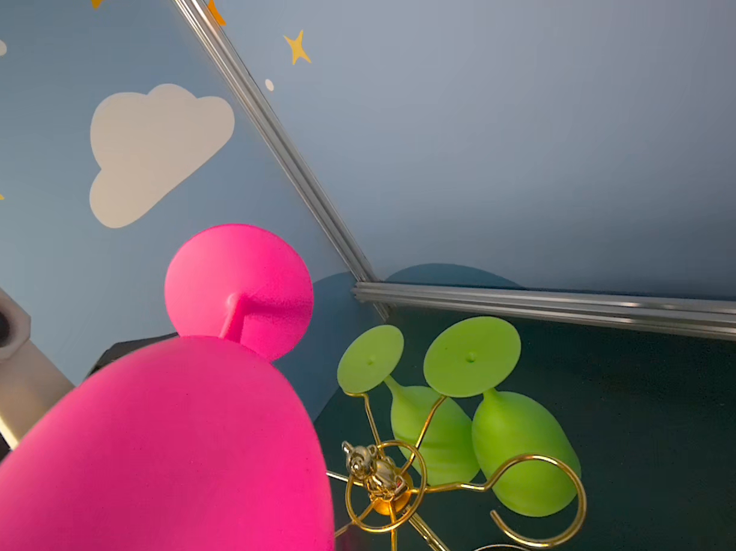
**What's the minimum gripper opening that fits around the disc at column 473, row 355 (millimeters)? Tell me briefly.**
The disc at column 473, row 355 is roughly 75 millimeters across.

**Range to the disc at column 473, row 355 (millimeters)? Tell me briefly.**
The disc at column 473, row 355 appears at a camera distance of 317 millimeters.

